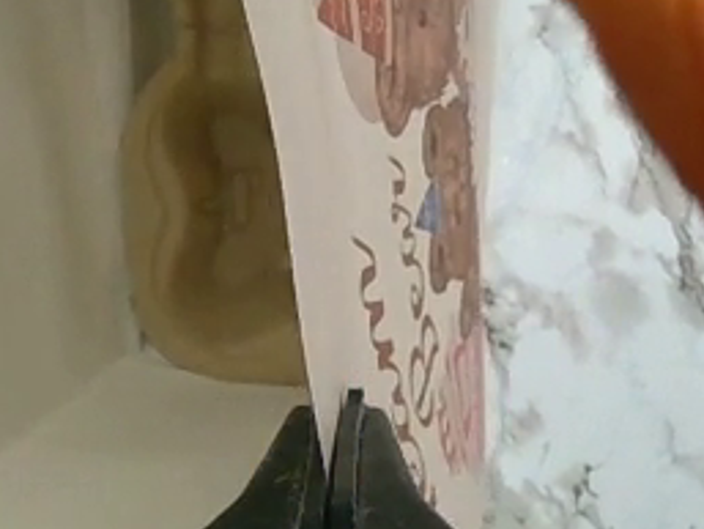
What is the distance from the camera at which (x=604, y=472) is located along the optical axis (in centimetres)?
44.2

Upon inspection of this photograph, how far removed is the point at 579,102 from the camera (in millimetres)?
416

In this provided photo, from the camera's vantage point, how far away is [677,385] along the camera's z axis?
17.42 inches

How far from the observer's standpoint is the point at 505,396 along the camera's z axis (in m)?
0.428

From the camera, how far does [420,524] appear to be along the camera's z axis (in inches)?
3.84

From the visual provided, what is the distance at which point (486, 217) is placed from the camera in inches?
16.34

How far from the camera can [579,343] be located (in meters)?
0.431

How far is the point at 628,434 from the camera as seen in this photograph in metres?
0.441

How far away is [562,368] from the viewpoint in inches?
16.97
